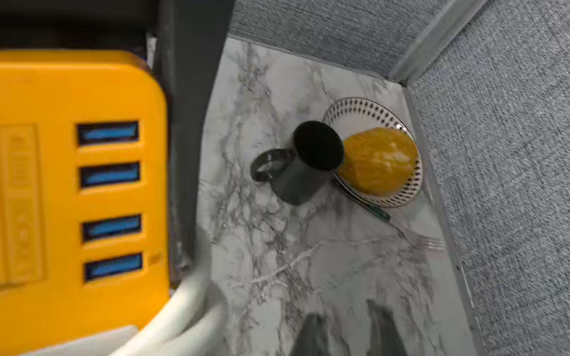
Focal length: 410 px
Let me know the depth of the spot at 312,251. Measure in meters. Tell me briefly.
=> Maybe 0.614 meters.
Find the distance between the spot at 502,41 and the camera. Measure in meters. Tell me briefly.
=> It's roughly 0.689 meters from the lens.
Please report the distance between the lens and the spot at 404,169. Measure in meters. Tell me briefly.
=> The spot at 404,169 sits about 0.661 meters away.
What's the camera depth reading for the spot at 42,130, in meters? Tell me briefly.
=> That's 0.090 meters.
